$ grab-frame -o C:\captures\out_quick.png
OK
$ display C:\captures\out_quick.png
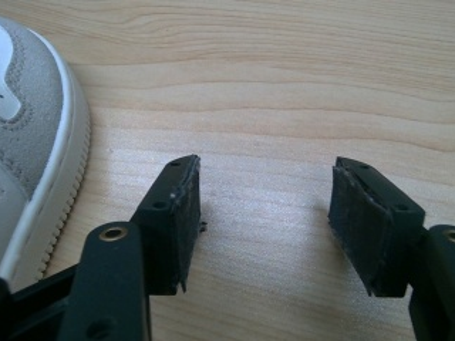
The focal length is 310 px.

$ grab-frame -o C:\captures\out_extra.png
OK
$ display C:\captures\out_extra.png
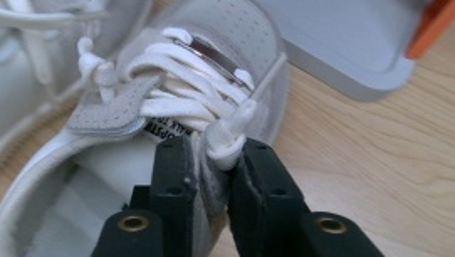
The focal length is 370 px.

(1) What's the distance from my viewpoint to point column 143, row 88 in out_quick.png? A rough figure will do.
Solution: roughly 14 centimetres
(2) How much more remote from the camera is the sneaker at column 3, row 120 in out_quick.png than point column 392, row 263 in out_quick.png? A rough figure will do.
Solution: roughly 3 centimetres
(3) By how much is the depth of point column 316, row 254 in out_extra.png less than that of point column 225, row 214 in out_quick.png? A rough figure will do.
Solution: 5 centimetres
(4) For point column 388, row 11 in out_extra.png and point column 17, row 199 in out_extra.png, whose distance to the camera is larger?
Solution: point column 388, row 11 in out_extra.png
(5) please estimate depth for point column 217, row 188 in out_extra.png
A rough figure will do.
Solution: roughly 10 centimetres
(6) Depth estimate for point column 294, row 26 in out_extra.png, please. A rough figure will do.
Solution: roughly 19 centimetres
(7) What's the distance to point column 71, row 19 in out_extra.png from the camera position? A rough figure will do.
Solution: roughly 12 centimetres
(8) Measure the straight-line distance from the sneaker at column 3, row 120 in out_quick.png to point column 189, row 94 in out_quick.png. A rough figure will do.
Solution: roughly 7 centimetres
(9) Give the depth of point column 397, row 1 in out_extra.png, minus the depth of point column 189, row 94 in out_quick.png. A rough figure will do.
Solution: 8 centimetres
